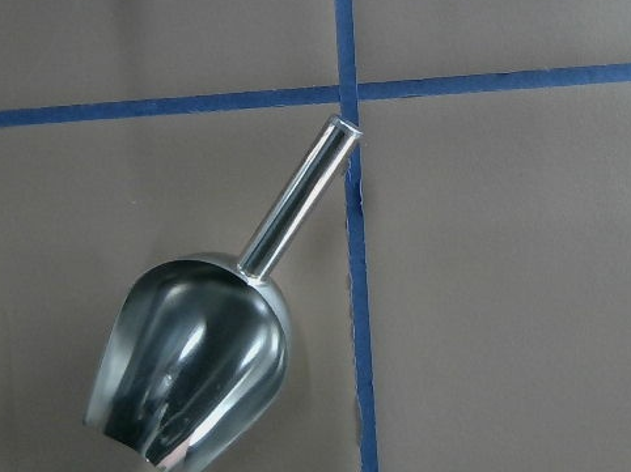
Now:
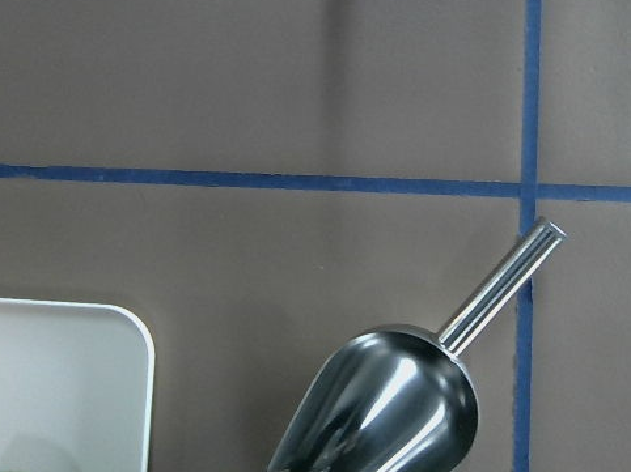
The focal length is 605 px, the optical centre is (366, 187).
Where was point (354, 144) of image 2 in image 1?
[154, 61]
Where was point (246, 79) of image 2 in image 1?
[31, 1]
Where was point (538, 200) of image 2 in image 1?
[360, 102]
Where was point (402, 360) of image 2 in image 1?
[204, 289]
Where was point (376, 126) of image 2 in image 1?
[176, 38]
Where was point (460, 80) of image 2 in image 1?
out of view
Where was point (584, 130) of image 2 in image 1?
[404, 17]
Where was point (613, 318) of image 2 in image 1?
[452, 224]
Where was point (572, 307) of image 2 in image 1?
[407, 217]
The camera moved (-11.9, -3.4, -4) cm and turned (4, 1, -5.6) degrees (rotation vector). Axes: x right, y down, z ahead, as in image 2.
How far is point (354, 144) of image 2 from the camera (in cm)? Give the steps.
Match in image 1: (154, 61)
Lens distortion: small
Corrected for the turn = (154, 61) rotated by (-4, -1, 5.6) degrees = (156, 83)
Disparity in x = 156 - 354 = -198 px
Pixels from centre = 156 - 366 = -210 px
Depth = (focal length * move right - pixels from centre * move ahead) / disparity = (605 * (-11.9) - (-210) * (-4)) / (-198) = (-7199.5 - 840) / (-198) = -8039.5 / (-198) = 40.6 cm
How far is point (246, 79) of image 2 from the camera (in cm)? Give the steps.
Match in image 1: (31, 1)
Lens distortion: small
Corrected for the turn = (31, 1) rotated by (-4, -1, 5.6) degrees = (42, 13)
Disparity in x = 42 - 246 = -204 px
Pixels from centre = 42 - 366 = -324 px
Depth = (focal length * move right - pixels from centre * move ahead) / disparity = (605 * (-11.9) - (-324) * (-4)) / (-204) = (-7199.5 - 1296) / (-204) = -8495.5 / (-204) = 41.6 cm
